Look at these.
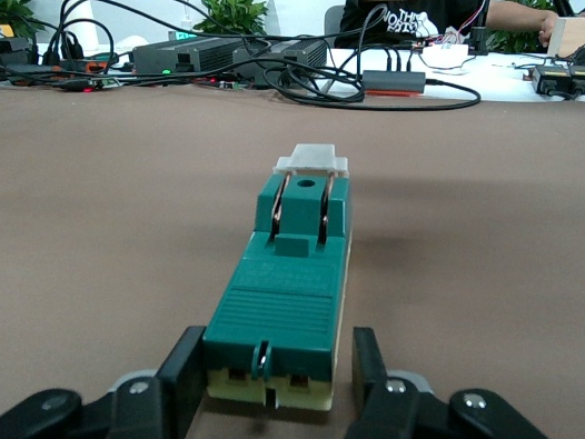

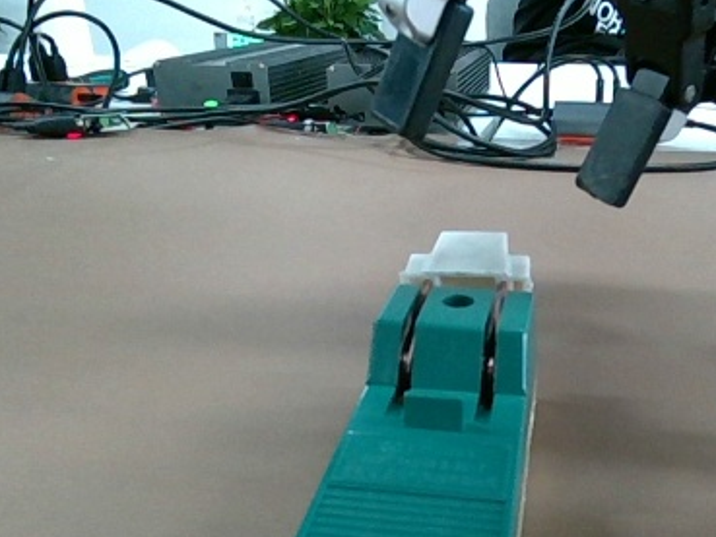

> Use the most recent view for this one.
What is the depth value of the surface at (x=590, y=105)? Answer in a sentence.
In camera coordinates, the surface at (x=590, y=105) has a depth of 64.2 centimetres.
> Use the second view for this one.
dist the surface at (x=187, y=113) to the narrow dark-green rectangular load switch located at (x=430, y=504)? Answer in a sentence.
The 3D distance between the surface at (x=187, y=113) and the narrow dark-green rectangular load switch located at (x=430, y=504) comes to 61.0 centimetres.
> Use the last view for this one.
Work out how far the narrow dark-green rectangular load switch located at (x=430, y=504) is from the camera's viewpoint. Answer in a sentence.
The narrow dark-green rectangular load switch located at (x=430, y=504) lies at roughly 15.4 centimetres from the camera.
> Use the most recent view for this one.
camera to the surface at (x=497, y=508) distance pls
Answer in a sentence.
The camera sees the surface at (x=497, y=508) at a depth of 15.1 centimetres.
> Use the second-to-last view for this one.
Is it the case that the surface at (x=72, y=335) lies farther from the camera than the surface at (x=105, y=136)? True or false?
False.
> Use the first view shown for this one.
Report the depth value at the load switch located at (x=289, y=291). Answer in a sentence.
From the lens, the load switch located at (x=289, y=291) is about 16.4 centimetres away.
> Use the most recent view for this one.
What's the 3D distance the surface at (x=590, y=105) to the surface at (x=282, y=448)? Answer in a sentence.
The real-world distance between the surface at (x=590, y=105) and the surface at (x=282, y=448) is approximately 50.7 centimetres.
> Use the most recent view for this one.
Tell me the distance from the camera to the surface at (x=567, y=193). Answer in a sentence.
Relative to the camera, the surface at (x=567, y=193) sits at a depth of 48.0 centimetres.
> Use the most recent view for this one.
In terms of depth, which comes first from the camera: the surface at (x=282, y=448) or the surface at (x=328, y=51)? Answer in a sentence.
Looking at the surface at (x=282, y=448) and the surface at (x=328, y=51), the camera sits closer to the surface at (x=282, y=448).
